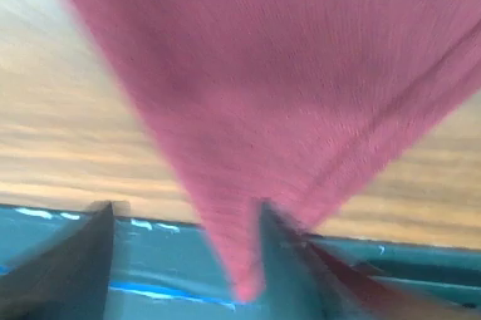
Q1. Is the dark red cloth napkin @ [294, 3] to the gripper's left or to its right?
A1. right

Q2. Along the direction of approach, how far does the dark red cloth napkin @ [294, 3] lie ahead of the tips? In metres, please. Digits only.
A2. 0.048

